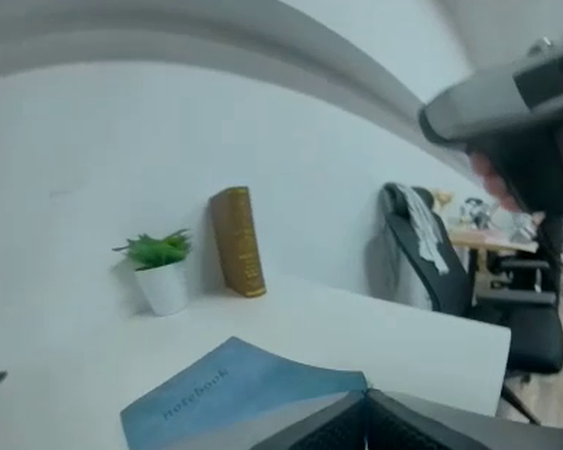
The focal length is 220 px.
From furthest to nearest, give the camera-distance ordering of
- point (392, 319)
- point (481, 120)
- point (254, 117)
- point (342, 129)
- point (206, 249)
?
1. point (342, 129)
2. point (254, 117)
3. point (206, 249)
4. point (392, 319)
5. point (481, 120)

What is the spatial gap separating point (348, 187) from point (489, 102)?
0.80 meters

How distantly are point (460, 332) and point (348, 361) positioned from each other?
0.541ft

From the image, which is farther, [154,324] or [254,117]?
[254,117]

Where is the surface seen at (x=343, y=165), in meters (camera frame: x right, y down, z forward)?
(0.227, -0.235, 0.836)

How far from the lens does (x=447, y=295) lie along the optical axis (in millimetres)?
691

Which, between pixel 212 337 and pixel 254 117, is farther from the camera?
pixel 254 117

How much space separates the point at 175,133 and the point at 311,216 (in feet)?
1.48

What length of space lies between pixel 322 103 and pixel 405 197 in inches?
20.50

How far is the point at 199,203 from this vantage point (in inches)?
21.84

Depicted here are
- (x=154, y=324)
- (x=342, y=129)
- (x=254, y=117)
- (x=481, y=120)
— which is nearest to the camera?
(x=481, y=120)

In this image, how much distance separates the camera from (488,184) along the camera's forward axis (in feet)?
0.32

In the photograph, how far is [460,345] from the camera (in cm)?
17.5

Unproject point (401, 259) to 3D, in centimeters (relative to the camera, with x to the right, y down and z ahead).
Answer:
(59.1, 15.6, 97.0)

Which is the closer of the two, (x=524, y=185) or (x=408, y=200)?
(x=524, y=185)

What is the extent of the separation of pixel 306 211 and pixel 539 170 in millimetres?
664

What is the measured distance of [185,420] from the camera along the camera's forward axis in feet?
0.45

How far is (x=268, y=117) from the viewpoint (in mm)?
662

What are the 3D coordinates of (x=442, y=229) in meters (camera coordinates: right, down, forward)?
(0.804, -0.017, 0.928)

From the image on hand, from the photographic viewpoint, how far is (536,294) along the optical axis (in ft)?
1.00

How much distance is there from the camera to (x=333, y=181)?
802 millimetres

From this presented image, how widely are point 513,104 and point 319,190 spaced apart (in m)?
0.71

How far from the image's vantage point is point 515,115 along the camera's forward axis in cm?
6.2
